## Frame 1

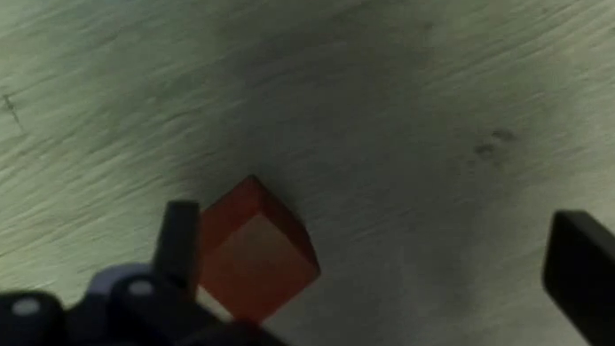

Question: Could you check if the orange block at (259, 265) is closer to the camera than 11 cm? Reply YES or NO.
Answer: NO.

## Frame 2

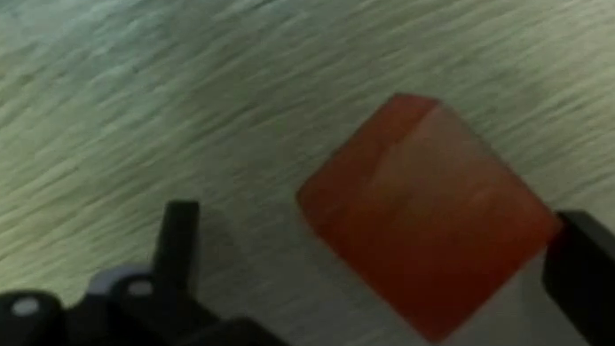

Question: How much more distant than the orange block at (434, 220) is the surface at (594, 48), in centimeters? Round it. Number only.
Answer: 4

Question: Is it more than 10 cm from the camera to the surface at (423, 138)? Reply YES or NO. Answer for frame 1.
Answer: YES.

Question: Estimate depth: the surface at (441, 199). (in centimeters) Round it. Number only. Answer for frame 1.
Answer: 30

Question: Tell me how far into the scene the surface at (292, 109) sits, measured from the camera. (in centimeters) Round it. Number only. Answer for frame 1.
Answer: 28

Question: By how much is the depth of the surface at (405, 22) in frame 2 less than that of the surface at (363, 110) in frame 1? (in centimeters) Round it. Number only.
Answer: 11

